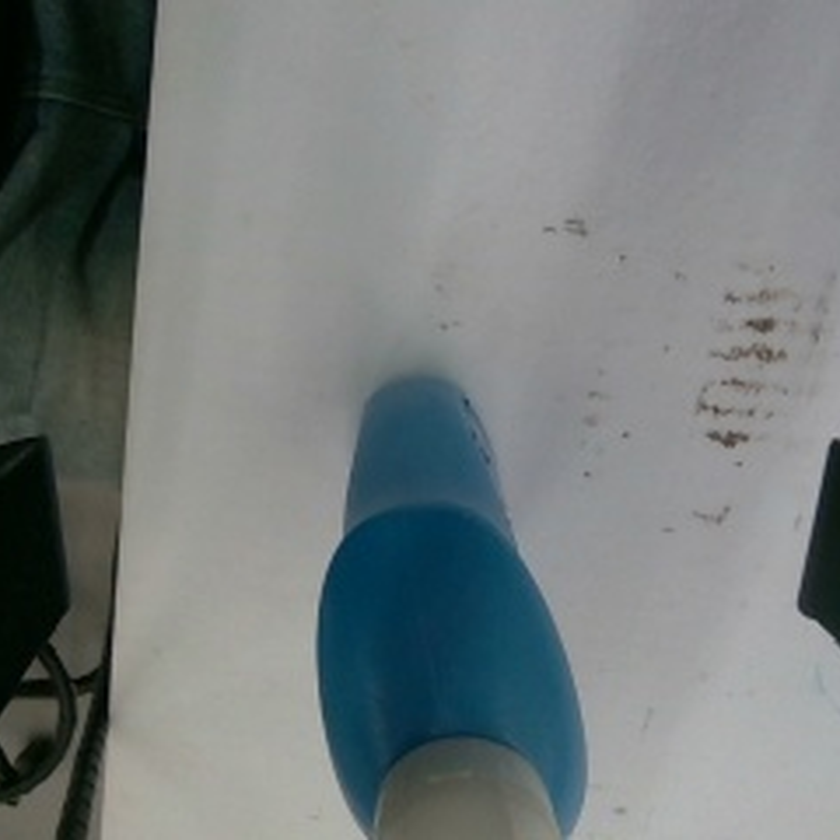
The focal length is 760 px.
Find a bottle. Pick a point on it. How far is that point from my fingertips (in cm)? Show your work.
Where the fingertips would meet: pixel (419, 463), depth ≈ 11.2 cm
Bottle: pixel (453, 614), depth ≈ 14.5 cm
Forward = object depth - fingertip depth = 14.5 - 11.2 = 3.3 cm
Right of the fingertips ≈ 0.9 cm
Down from the fingertips ≈ 3.1 cm
Straight-line distance = √(forward² + right² + down²) = √(3.3² + 0.9² + 3.1²) = 4.6 cm
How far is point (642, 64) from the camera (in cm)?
26.8
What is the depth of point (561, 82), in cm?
27.1
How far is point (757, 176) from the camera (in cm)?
27.5
